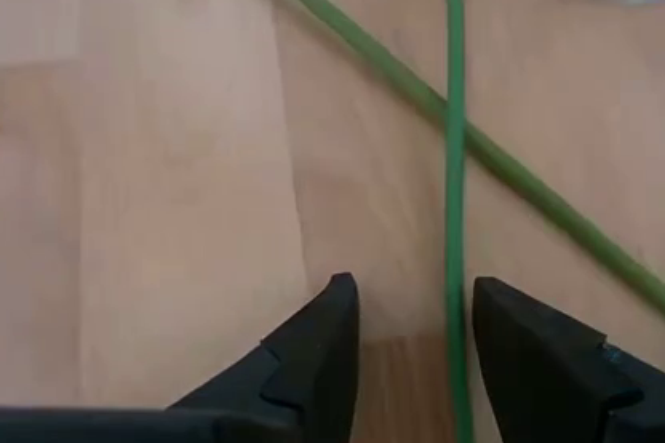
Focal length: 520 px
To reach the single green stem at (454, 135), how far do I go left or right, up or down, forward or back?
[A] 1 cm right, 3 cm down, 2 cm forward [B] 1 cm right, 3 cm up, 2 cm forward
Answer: [B] 1 cm right, 3 cm up, 2 cm forward
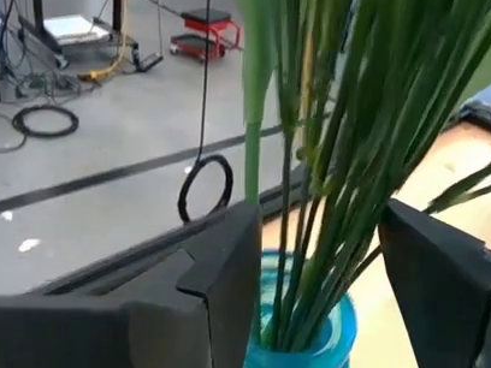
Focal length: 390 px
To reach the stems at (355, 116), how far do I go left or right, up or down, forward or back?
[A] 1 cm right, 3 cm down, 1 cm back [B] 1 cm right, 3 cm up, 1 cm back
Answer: [B] 1 cm right, 3 cm up, 1 cm back
